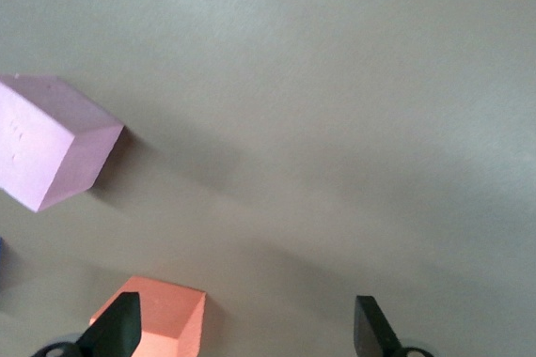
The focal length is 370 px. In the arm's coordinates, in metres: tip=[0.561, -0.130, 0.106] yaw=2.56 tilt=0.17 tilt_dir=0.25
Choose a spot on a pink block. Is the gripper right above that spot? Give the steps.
Pink block: at (40, 141)
Going straight down, the gripper lands at: (274, 227)
Gap right in the picture ≈ -0.131 m
Gap up in the picture ≈ 0.073 m
Picture right, in the arm's axes = (cos(yaw), sin(yaw)) = (cos(2.56), sin(2.56)) = (-0.836, 0.549)
Picture up, in the arm's axes = (-sin(yaw), cos(yaw)) = (-0.549, -0.836)
Move = gap right × picture right + gap up × picture up = -0.131 × (-0.836, 0.549) + 0.073 × (-0.549, -0.836) = (0.069, -0.133) m
Target = tip + move = (0.561, -0.130) + (0.069, -0.133) = (0.630, -0.263) m
Length of the move = √(0.069² + (-0.133)²) = 0.150 m
Lined up (within 0.02 m)? 0.150 ≥ 0.02, so no
